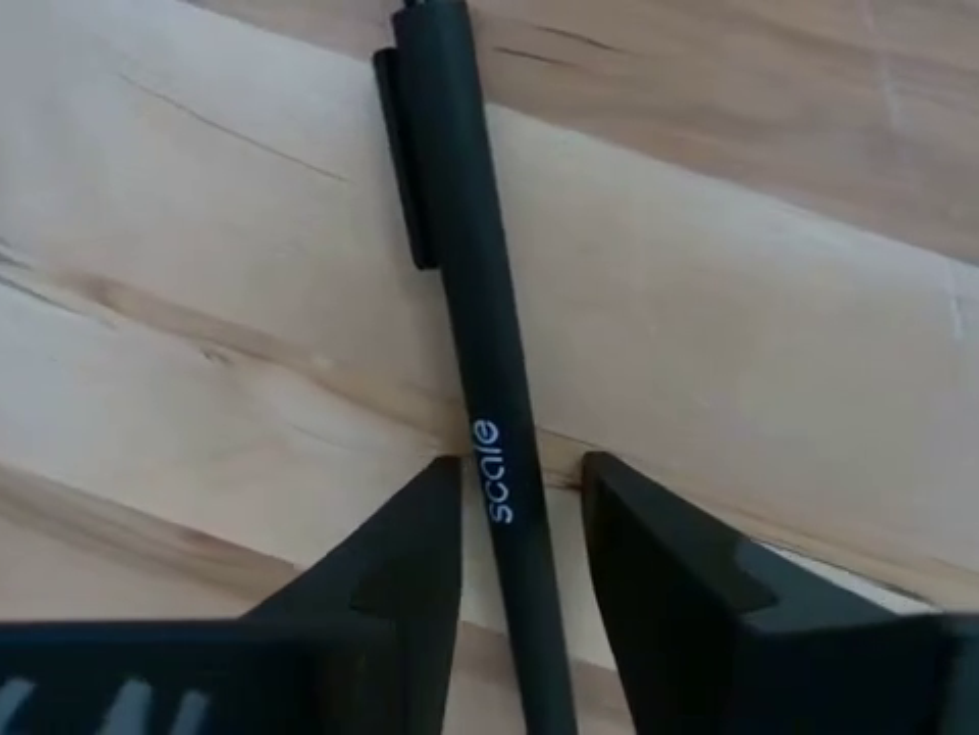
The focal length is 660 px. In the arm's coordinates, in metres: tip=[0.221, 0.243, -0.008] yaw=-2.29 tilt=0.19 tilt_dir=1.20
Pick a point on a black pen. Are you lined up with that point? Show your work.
Black pen: pixel (488, 388)
Spot straight below the gripper: (533, 481)
Offset right in the image ≈ -0.008 m
Offset up in the image ≈ 0.018 m
Image right, in the arm's axes = (cos(yaw), sin(yaw)) = (cos(-2.29), sin(-2.29)) = (-0.659, -0.752)
Image up, in the arm's axes = (-sin(yaw), cos(yaw)) = (0.752, -0.659)
Move = offset right × image right + offset up × image up = -0.008 × (-0.659, -0.752) + 0.018 × (0.752, -0.659) = (0.019, -0.006) m
Goal = tip + move = (0.221, 0.243) + (0.019, -0.006) = (0.240, 0.237) m
Distance to move = √(0.019² + (-0.006)²) = 0.01992 m
Lined up (within 0.02 m)? 0.01992 < 0.02, so yes
